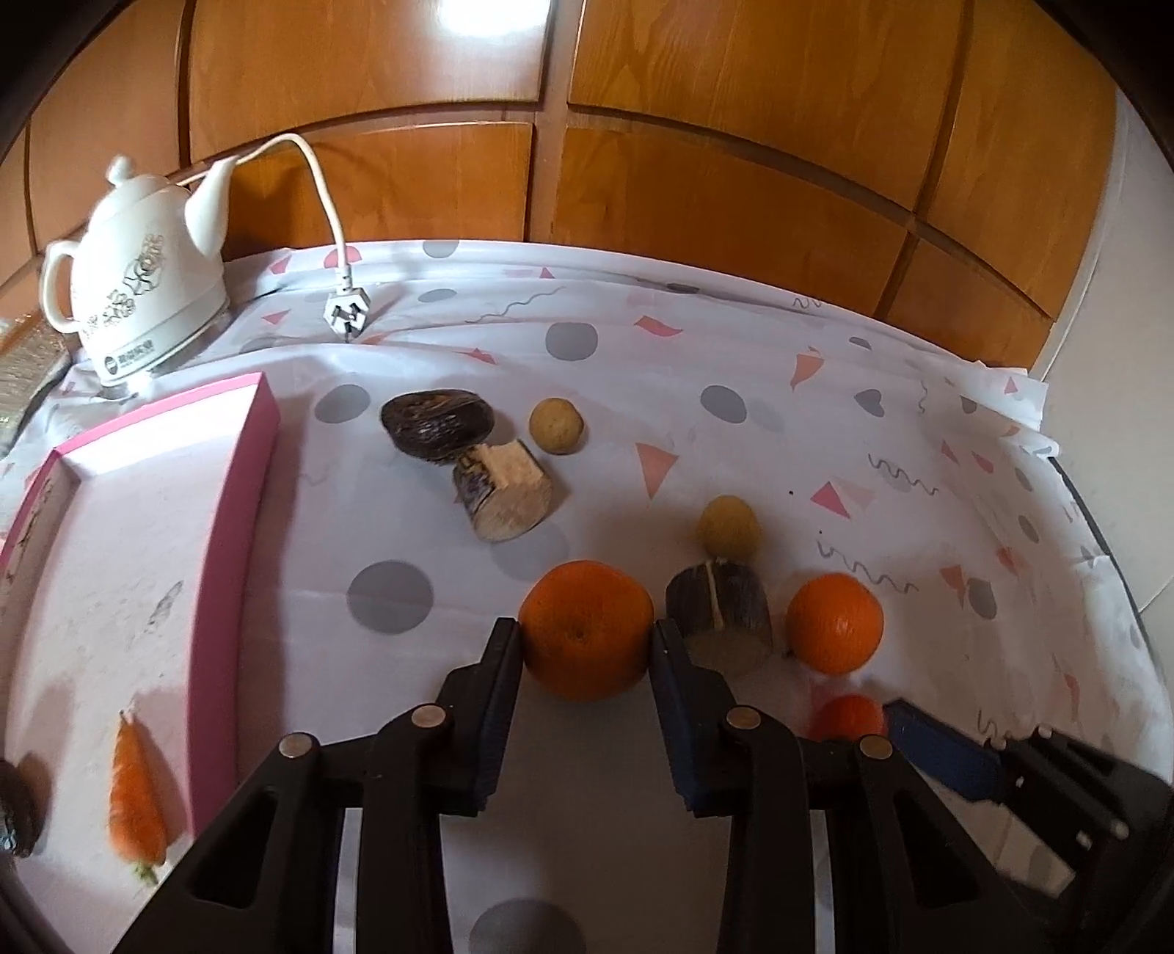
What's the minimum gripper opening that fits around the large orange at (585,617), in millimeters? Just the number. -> 35
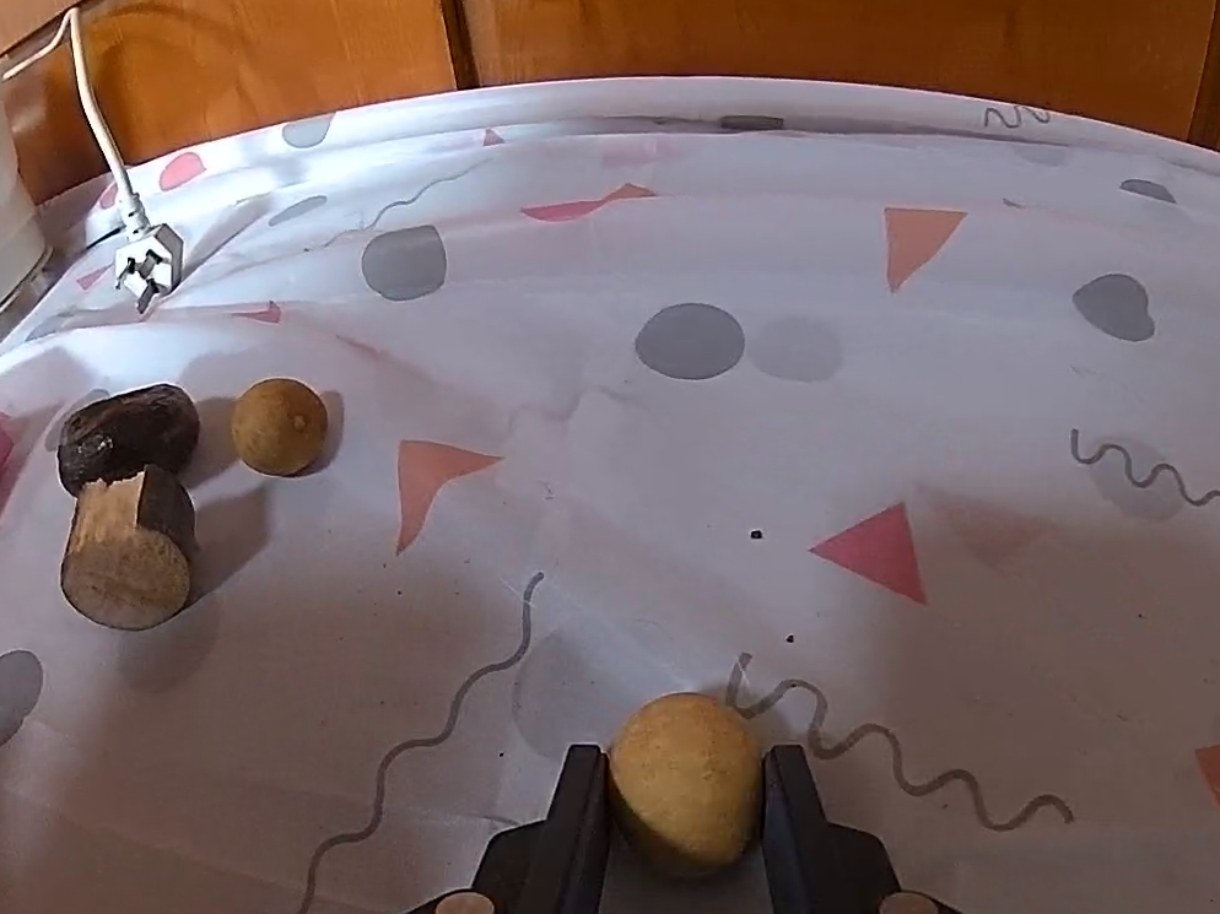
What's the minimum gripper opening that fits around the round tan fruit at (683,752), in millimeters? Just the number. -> 22
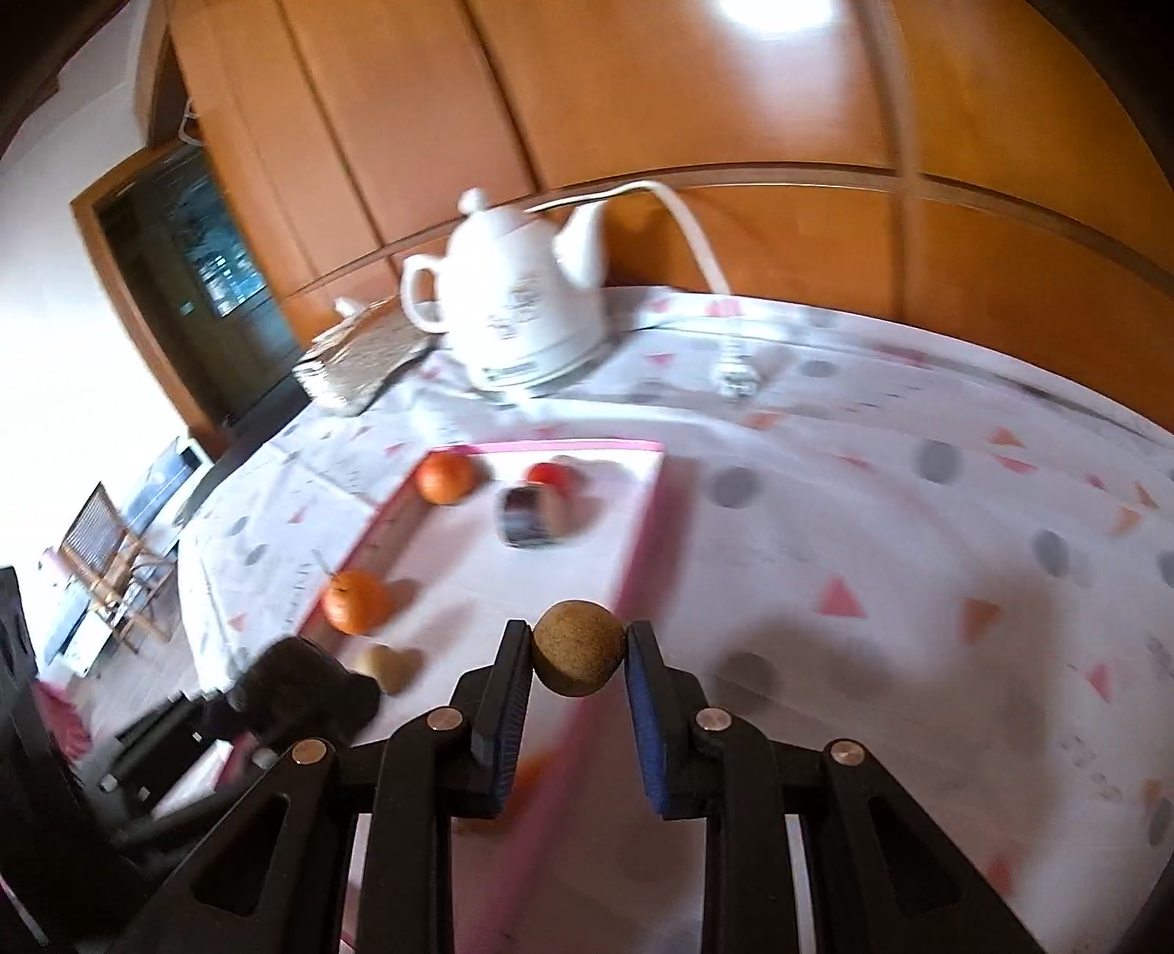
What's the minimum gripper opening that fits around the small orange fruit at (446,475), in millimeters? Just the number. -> 46
